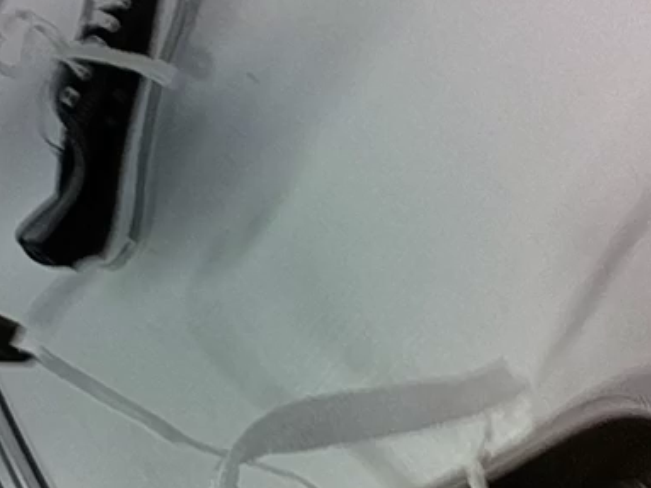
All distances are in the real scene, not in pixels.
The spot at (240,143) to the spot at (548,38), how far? Roughly 16.8 centimetres
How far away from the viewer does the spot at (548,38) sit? Roughly 23.3 centimetres
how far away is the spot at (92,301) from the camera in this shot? Roughly 36.9 centimetres
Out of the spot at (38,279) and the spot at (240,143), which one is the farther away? The spot at (38,279)
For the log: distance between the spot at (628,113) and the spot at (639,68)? Roughly 2.0 centimetres
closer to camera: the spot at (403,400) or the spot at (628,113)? The spot at (628,113)
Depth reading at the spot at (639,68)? Roughly 21.2 centimetres
